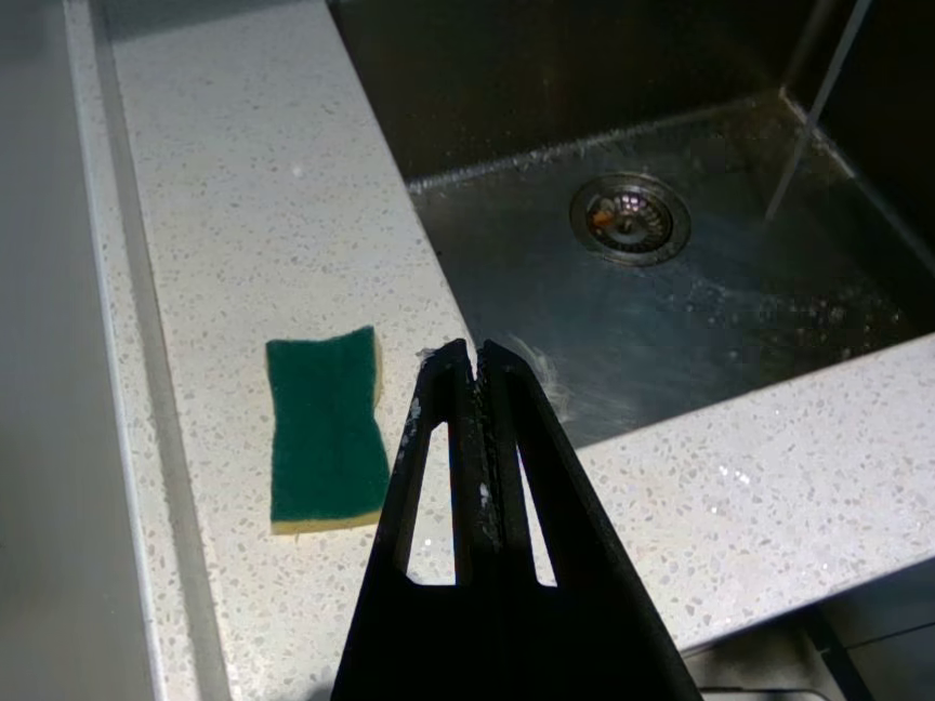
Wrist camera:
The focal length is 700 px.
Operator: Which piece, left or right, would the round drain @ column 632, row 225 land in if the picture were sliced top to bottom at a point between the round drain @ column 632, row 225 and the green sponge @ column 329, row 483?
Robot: right
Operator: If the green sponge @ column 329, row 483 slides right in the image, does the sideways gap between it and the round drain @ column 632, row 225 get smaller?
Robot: yes
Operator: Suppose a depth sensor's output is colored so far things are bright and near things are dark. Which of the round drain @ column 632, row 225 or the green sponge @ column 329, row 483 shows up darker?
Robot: the green sponge
